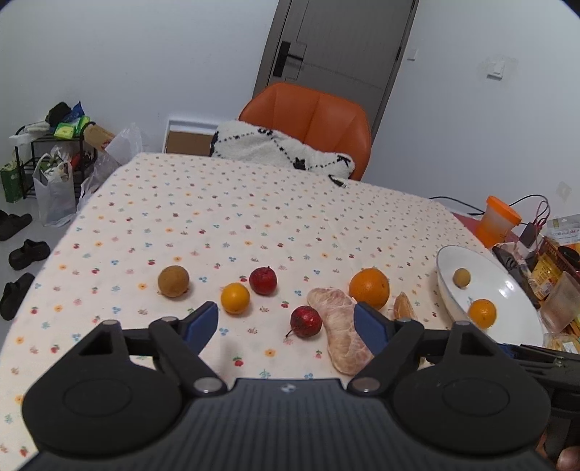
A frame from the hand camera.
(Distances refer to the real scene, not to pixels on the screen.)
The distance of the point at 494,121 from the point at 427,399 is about 130.7 centimetres.
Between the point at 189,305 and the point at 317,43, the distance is 170.7 centimetres.
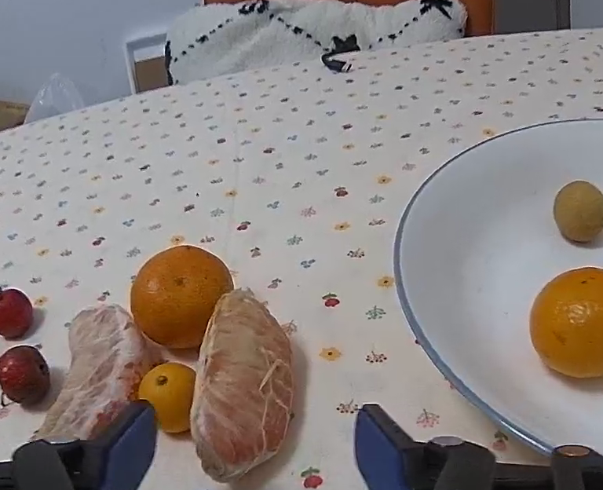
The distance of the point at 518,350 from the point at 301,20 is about 74.2 centimetres.
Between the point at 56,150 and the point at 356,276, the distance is 32.9 centimetres.
